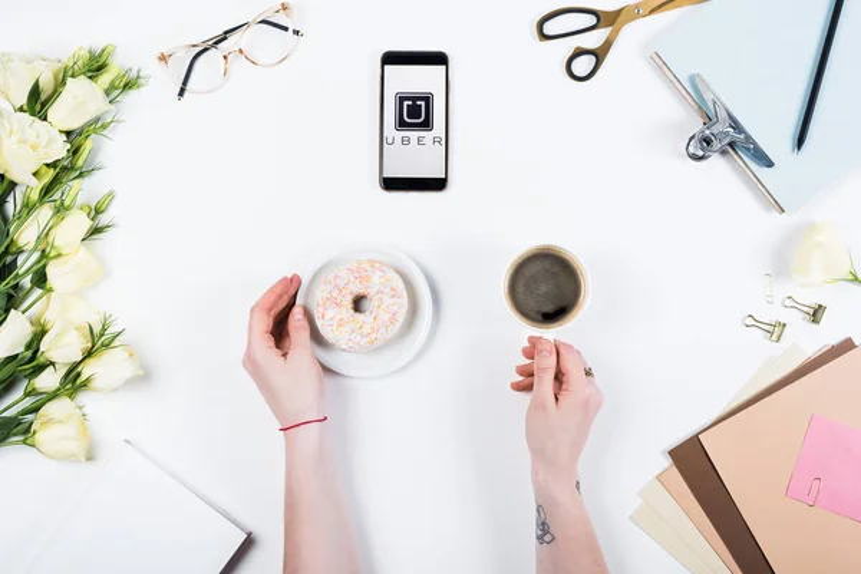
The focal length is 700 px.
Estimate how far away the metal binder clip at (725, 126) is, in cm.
89.6
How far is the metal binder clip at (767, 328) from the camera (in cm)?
91.5
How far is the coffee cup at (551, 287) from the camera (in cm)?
88.7
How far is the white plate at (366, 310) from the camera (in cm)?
91.2
